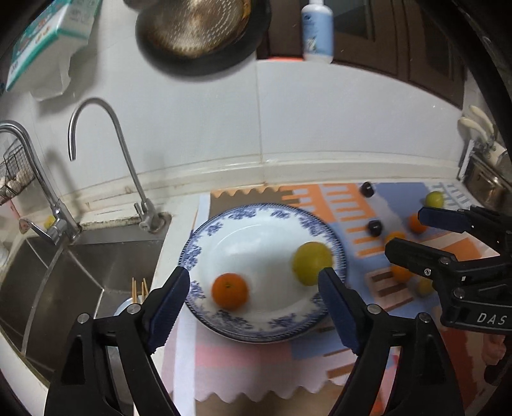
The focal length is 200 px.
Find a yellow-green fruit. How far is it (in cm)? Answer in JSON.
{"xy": [311, 263], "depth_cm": 19.5}
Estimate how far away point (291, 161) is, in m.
0.379
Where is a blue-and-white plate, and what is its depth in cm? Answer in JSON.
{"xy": [224, 221], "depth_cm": 30.4}
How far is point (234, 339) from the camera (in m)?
0.164
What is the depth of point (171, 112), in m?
0.298
